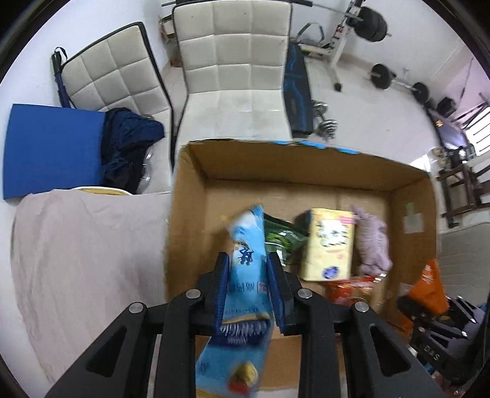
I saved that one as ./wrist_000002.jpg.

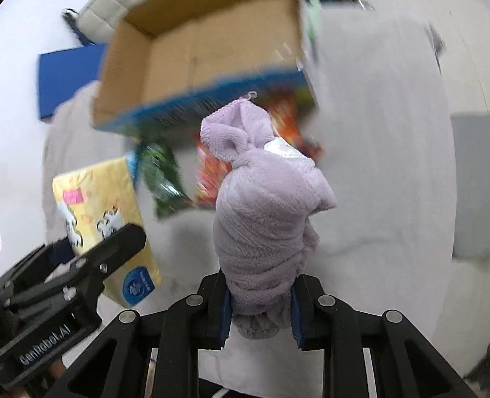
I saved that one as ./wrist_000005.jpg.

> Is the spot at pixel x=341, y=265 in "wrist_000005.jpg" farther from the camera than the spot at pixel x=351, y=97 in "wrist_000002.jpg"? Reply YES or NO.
NO
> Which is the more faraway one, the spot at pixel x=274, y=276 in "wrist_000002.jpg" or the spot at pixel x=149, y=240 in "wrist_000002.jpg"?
spot at pixel x=149, y=240 in "wrist_000002.jpg"
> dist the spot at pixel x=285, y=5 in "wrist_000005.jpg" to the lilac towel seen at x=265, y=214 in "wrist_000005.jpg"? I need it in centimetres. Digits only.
37.9
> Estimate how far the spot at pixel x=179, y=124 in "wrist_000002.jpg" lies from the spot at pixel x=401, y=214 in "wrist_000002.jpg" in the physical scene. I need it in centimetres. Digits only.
71.3
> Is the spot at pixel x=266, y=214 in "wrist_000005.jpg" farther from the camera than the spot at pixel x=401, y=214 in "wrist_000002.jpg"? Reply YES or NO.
NO
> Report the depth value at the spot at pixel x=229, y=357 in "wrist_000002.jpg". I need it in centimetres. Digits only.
7.8
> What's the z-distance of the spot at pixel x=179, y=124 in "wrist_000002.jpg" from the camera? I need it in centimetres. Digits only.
64.6
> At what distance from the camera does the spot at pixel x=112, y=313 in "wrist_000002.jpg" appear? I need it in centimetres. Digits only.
21.4
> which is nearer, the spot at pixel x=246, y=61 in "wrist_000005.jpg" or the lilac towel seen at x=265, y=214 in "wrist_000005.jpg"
lilac towel seen at x=265, y=214 in "wrist_000005.jpg"
